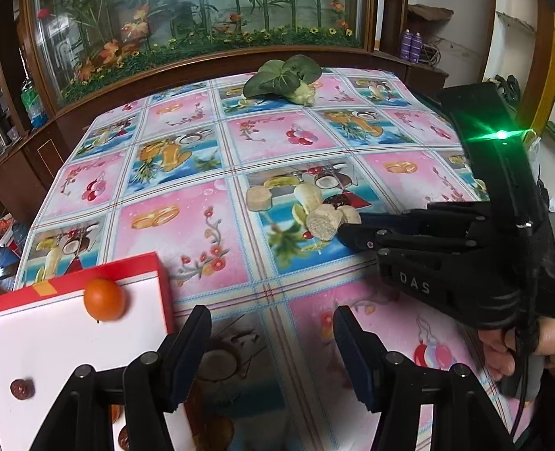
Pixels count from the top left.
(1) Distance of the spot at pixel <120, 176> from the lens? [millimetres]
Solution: 274 mm, roughly.
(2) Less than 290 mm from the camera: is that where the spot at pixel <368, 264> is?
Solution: yes
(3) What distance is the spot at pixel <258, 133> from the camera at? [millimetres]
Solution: About 321 mm from the camera.
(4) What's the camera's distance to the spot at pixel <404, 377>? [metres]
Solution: 0.059 m from the camera.
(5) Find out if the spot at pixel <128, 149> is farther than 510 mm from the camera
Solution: no
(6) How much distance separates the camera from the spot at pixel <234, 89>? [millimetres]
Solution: Looks like 431 mm.
